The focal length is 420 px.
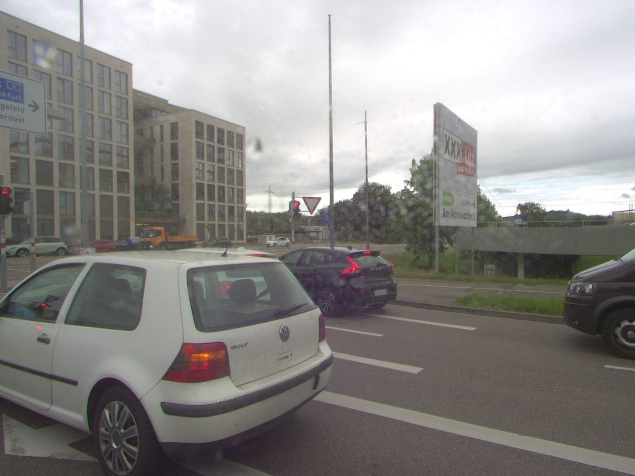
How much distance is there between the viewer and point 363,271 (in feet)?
28.2

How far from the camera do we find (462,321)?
330 inches

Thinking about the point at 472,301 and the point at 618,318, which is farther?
the point at 472,301

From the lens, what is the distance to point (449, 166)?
1569cm

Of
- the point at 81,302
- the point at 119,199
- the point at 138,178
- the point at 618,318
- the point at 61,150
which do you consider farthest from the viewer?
the point at 138,178

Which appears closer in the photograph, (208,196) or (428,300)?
(428,300)

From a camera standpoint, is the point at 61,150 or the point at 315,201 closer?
the point at 315,201

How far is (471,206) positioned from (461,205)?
1359mm

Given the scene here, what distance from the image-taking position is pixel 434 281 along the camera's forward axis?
1404 centimetres

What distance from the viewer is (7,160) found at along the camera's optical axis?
49.8m

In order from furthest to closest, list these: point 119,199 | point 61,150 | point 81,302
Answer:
1. point 119,199
2. point 61,150
3. point 81,302

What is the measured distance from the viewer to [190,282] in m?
2.60

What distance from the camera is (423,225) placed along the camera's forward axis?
100ft

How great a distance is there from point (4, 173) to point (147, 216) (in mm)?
21654

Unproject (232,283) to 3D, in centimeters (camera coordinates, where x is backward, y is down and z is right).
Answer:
(-311, 32, -63)

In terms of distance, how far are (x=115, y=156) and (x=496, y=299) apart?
62998 millimetres

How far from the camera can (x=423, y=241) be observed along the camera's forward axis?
30.9 metres

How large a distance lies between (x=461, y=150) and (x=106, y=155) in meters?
57.1

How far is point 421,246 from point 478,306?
22.3m

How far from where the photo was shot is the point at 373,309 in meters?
9.79

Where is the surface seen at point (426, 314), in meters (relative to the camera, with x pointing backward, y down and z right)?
(-9.13, 1.62, 2.40)

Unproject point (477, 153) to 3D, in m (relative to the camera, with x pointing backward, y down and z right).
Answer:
(-18.81, -3.69, 7.24)

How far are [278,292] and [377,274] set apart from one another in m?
5.35
